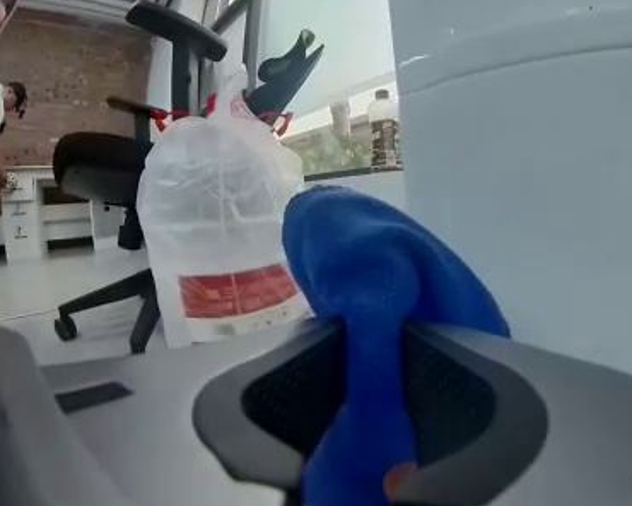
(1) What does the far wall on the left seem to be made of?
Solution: It seems to be made of brick.
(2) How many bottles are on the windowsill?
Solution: There is one bottle on the windowsill.
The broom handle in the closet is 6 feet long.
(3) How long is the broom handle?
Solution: The broom handle is 6 feet long.
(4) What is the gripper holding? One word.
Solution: Cloth
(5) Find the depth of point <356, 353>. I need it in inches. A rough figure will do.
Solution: Point <356, 353> sits about 4 inches away.
